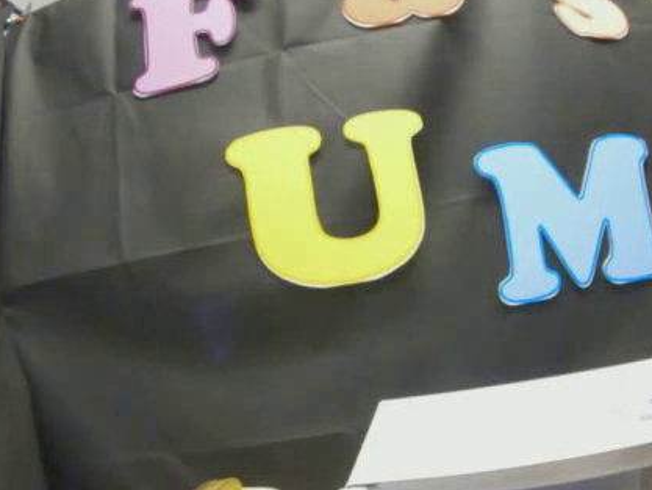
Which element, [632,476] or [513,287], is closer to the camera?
[632,476]

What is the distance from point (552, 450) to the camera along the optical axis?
1.276 feet

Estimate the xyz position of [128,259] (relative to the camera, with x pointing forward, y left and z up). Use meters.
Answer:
(0.835, 0.347, -0.021)

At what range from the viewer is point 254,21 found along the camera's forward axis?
990mm

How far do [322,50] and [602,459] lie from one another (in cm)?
92.6

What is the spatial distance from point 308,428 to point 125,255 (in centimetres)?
46.3

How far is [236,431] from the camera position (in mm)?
767

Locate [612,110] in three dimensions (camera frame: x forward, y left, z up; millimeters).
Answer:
(862, -569, 329)

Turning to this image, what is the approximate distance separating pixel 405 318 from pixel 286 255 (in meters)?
0.23

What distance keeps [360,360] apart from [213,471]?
0.34 metres

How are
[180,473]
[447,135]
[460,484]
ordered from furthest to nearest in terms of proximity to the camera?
[447,135] → [180,473] → [460,484]

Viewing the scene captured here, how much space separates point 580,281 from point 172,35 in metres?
1.00

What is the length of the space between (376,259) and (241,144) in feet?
1.11

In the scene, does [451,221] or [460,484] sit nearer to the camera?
[460,484]

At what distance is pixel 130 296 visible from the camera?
81.7 centimetres

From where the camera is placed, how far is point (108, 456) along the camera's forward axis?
769mm

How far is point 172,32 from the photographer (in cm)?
98.7

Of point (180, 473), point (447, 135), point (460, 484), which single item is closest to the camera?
point (460, 484)

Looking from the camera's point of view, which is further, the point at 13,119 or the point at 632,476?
the point at 13,119

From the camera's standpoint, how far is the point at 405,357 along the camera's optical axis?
790mm

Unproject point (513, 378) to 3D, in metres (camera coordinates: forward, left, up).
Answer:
(0.779, -0.321, -0.249)

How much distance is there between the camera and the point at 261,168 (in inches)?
34.53

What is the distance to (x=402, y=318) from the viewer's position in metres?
0.81
